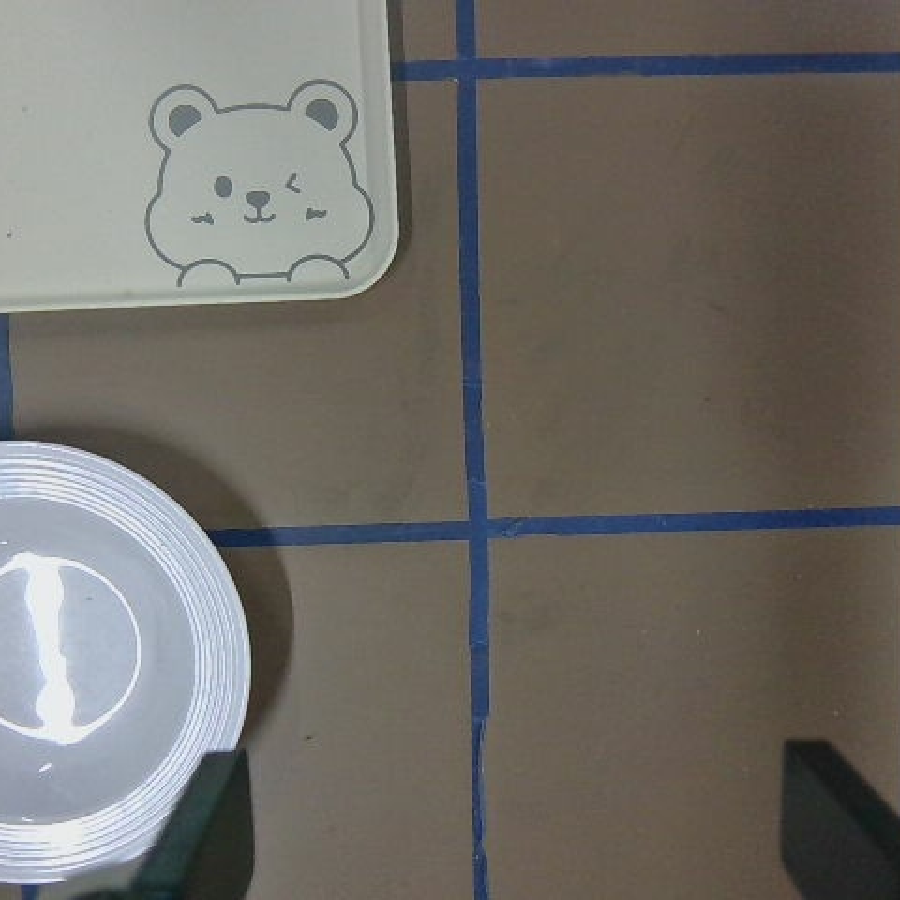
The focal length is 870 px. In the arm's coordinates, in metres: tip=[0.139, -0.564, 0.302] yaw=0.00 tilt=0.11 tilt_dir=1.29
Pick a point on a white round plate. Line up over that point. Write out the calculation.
White round plate: pixel (49, 651)
Going straight down, the gripper lands at: (453, 558)
Gap right in the image: about -0.213 m
Gap up in the image: about -0.042 m
Image right, in the arm's axes = (cos(yaw), sin(yaw)) = (cos(0.00), sin(0.00)) = (1.000, 0.000)
Image up, in the arm's axes = (-sin(yaw), cos(yaw)) = (0.000, 1.000)
Move = gap right * image right + gap up * image up = -0.213 * (1.000, 0.000) + (-0.042) * (0.000, 1.000) = (-0.213, -0.042) m
Target = tip + move = (0.139, -0.564) + (-0.213, -0.042) = (-0.074, -0.606) m
Length of the move = sqrt((-0.213)^2 + (-0.042)^2) = 0.217 m
Already lined up (within 0.02 m)? 0.217 >= 0.02, so no
